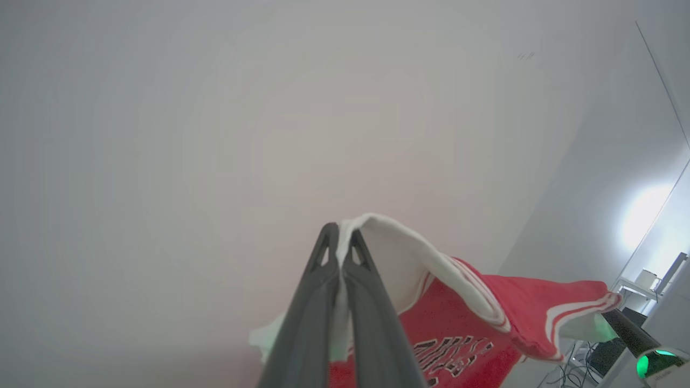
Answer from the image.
<question>Identify whichever of the surface at x=159, y=304 and the surface at x=49, y=216 lies farther from the camera.
1) the surface at x=49, y=216 2) the surface at x=159, y=304</question>
<answer>2)</answer>
<question>How long would a straight line from the surface at x=159, y=304 to the surface at x=49, y=216 be?
1) 0.040 m 2) 0.075 m 3) 0.021 m 4) 0.140 m</question>
<answer>4)</answer>
